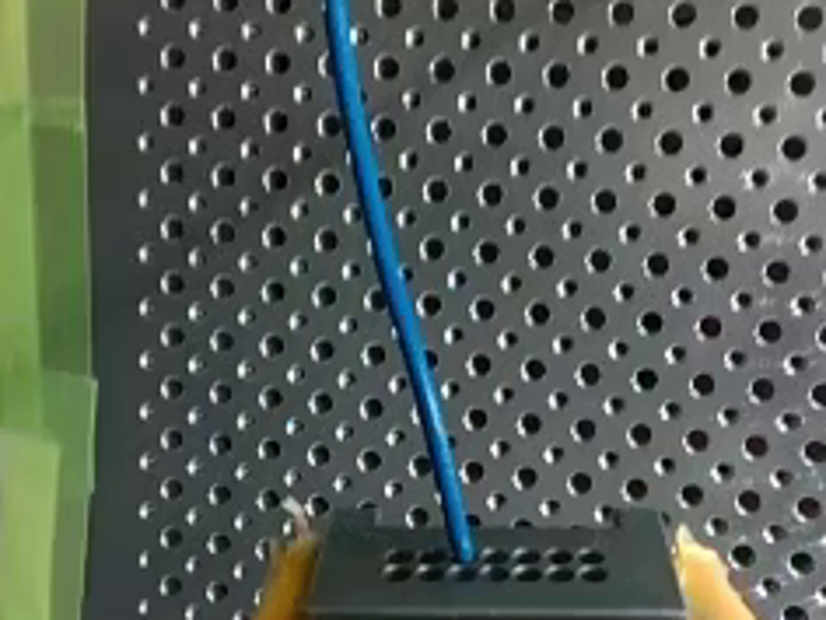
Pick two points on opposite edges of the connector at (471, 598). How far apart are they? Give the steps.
Real size ~ 4.1 cm
Endpoints: (306, 598), (684, 598)
Size in pixels = 684 - 306 = 378 px
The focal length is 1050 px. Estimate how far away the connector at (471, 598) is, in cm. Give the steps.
Distance = focal length * real size / size in pixels = 1050 * 4.1 / 378 = 11.4 cm
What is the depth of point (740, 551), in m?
0.384
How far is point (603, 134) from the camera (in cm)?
36.3
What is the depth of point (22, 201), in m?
0.405
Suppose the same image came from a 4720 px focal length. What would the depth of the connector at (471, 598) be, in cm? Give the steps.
Distance = focal length * real size / size in pixels = 4720 * 4.1 / 378 = 51.2 cm
